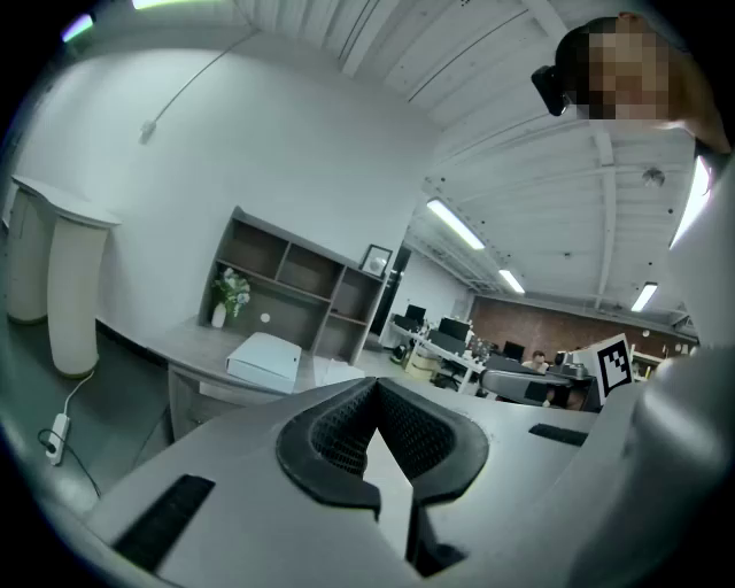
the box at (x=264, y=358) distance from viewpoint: 58 centimeters
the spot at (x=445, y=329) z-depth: 289 centimeters
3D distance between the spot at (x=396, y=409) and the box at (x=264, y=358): 67 centimeters
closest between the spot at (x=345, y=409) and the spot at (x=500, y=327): The spot at (x=345, y=409)
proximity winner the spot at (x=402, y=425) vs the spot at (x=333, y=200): The spot at (x=402, y=425)
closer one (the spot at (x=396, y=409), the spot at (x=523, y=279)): The spot at (x=396, y=409)
